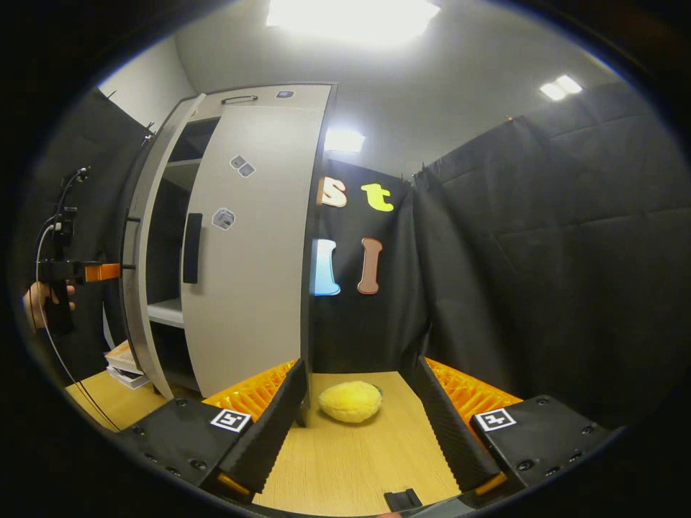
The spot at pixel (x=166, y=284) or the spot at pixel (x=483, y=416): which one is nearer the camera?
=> It's the spot at pixel (x=483, y=416).
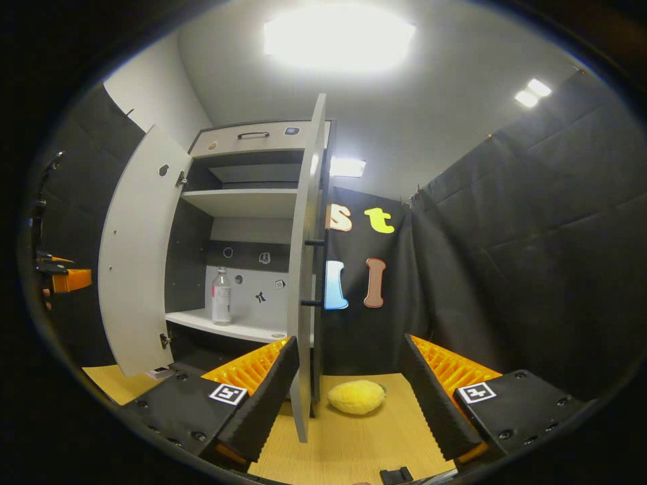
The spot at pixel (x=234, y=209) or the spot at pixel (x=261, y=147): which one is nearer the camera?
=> It's the spot at pixel (x=261, y=147).
